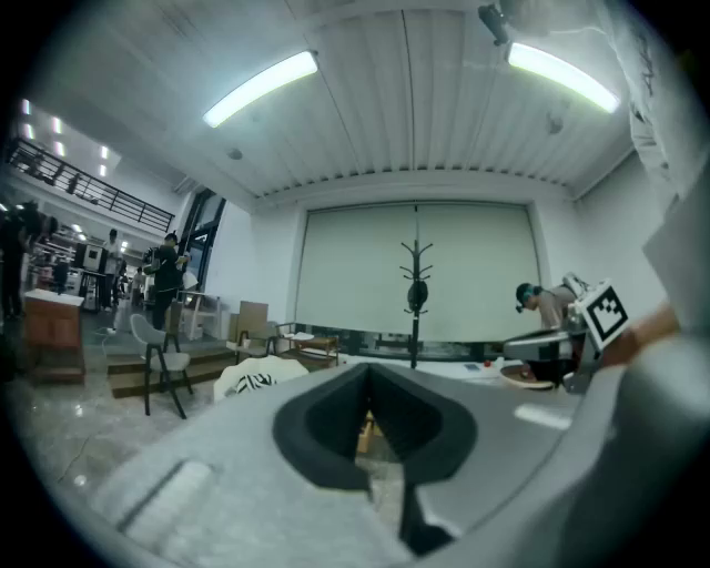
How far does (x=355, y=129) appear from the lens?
145.2 centimetres

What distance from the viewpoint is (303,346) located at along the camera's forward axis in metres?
2.21

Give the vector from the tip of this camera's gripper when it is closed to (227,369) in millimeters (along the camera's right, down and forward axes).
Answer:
(-1303, 828, 1099)

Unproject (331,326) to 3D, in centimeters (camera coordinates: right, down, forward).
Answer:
(-44.5, 66.4, 217.8)

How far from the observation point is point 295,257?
237.1cm

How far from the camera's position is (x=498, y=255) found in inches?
71.59

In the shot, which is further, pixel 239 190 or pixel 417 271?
pixel 239 190

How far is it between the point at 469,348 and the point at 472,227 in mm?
1598

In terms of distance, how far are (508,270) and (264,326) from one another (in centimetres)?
340.0

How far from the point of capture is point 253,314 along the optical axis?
2249 mm

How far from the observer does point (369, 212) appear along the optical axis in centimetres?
234.3

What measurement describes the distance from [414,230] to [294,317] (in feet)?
6.89

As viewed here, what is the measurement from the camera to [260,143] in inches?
59.10

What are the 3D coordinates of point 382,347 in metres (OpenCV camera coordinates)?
(0.243, 0.948, 2.144)

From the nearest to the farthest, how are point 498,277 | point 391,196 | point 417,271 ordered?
1. point 417,271
2. point 498,277
3. point 391,196

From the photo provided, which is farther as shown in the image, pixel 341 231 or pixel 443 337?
pixel 341 231

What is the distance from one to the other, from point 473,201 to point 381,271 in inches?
64.94

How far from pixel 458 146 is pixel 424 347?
2517 millimetres

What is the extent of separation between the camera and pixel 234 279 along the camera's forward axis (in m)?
2.51

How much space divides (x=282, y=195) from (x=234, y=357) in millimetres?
2624

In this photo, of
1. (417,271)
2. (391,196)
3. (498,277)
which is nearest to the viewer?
(417,271)

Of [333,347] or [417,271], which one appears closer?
[417,271]

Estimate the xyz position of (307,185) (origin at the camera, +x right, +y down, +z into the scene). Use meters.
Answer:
(-0.877, -1.433, 2.338)

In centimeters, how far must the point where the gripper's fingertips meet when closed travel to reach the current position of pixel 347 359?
209.7

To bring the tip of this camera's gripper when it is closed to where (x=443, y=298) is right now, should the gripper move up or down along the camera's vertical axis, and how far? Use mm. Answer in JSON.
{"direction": "down", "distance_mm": 207}

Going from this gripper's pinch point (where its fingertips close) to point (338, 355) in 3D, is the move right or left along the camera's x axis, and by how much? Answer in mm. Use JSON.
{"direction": "left", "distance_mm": 343}

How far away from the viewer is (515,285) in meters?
1.70
